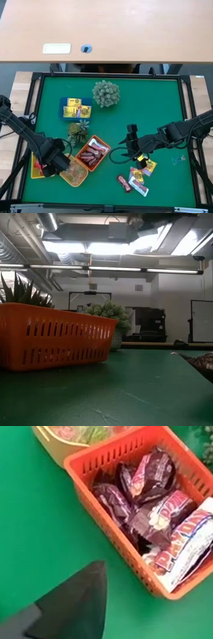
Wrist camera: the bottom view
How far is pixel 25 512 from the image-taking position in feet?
1.08

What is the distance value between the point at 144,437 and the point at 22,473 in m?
0.13

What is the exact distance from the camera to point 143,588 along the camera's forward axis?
30.8 centimetres

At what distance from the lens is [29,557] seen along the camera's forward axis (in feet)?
1.02

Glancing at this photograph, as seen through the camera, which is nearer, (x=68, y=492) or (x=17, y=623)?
(x=17, y=623)

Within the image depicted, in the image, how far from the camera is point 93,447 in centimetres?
30.0

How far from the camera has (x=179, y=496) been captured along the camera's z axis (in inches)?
12.29

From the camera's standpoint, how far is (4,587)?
0.30 metres

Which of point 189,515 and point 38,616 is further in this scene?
point 189,515

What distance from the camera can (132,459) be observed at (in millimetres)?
345

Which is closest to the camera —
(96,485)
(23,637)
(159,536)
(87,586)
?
(23,637)

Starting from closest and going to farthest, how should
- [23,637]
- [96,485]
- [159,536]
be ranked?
[23,637]
[159,536]
[96,485]

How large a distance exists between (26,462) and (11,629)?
310mm

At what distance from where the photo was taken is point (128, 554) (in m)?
0.28

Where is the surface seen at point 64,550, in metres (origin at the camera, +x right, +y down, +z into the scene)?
(-0.039, 0.016, 0.317)

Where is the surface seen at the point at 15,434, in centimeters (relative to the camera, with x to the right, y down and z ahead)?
(-9.8, -10.8, 36.9)

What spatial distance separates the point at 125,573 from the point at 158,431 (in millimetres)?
146

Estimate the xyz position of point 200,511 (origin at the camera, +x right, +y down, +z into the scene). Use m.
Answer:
(0.087, -0.019, 0.296)

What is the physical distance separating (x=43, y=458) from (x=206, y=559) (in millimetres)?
200

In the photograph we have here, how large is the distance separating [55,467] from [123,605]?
162 millimetres

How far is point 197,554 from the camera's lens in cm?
27.8

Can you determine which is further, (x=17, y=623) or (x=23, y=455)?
(x=23, y=455)

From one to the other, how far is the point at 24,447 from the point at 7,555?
12.4 centimetres
